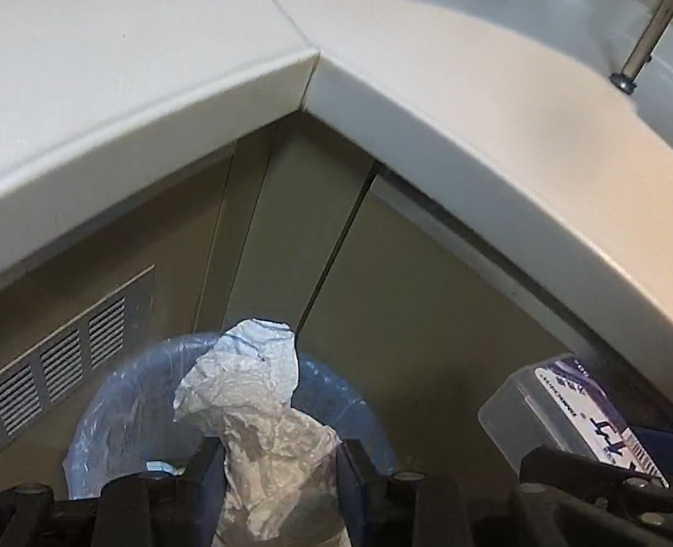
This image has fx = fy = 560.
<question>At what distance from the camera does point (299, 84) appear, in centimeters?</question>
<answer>29.7 cm.</answer>
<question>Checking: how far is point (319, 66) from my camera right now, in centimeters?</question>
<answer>29.6 cm.</answer>
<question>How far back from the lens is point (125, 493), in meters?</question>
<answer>0.093 m.</answer>
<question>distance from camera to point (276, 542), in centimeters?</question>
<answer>13.7 cm.</answer>
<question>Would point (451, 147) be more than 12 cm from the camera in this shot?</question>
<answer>Yep.</answer>
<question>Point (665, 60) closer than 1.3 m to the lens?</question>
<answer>Yep.</answer>
